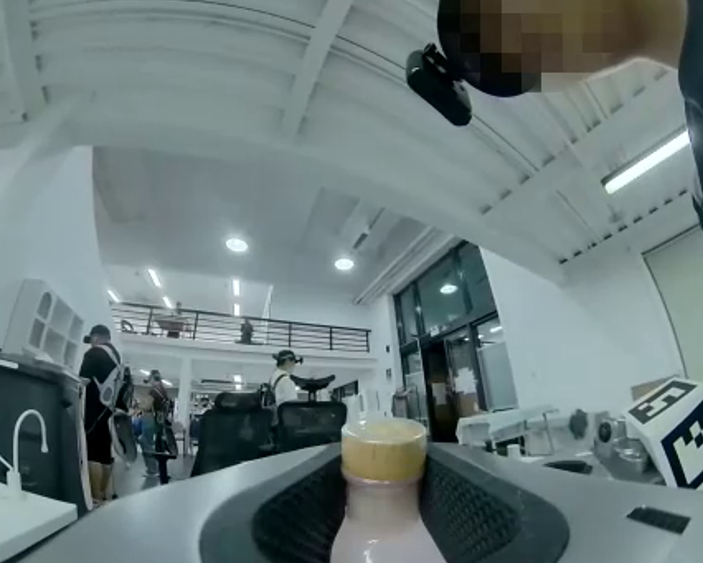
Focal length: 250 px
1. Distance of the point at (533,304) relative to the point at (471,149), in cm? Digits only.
295.0
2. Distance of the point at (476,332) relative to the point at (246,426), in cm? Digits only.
472.7
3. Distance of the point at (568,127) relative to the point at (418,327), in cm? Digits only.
570.2
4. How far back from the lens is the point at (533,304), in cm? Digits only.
338.9
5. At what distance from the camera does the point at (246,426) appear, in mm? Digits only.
1453
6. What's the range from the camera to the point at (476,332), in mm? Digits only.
4772
